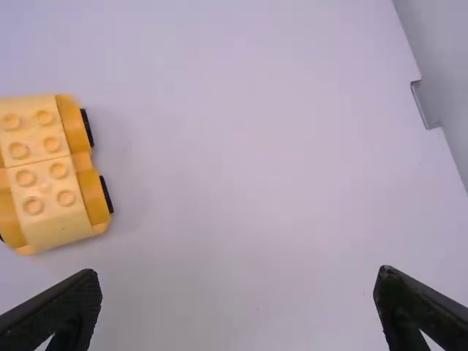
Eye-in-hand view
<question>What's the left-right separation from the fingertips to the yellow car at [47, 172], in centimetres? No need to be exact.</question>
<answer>Left 11 cm.</answer>
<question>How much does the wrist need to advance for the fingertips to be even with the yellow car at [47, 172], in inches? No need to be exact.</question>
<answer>3 in.</answer>
